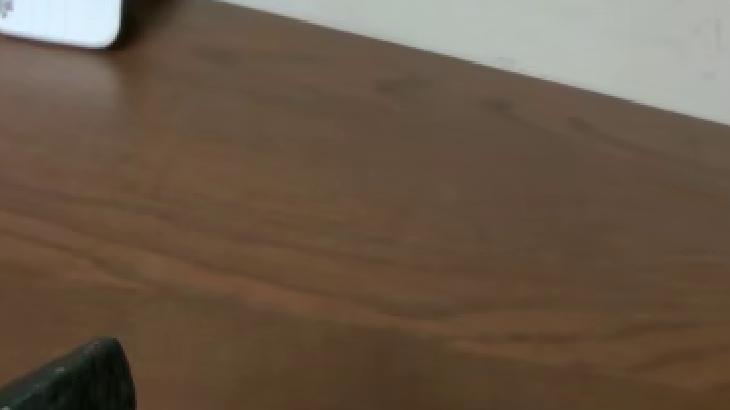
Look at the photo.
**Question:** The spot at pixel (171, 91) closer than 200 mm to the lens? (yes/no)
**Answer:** No.

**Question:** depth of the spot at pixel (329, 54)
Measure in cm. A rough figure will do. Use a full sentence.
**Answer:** From where the picture was taken, the spot at pixel (329, 54) is about 56 cm away.

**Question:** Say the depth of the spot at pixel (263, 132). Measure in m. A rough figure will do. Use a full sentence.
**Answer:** The z-distance from the camera to the spot at pixel (263, 132) is 0.44 m.

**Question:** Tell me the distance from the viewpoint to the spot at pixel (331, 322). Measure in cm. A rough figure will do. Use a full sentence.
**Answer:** The range from the camera to the spot at pixel (331, 322) is 33 cm.

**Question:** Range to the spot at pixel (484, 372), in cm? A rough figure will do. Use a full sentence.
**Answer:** The range from the camera to the spot at pixel (484, 372) is 32 cm.

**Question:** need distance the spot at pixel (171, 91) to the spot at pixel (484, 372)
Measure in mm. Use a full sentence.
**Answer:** Going straight from the spot at pixel (171, 91) to the spot at pixel (484, 372) covers 283 mm.

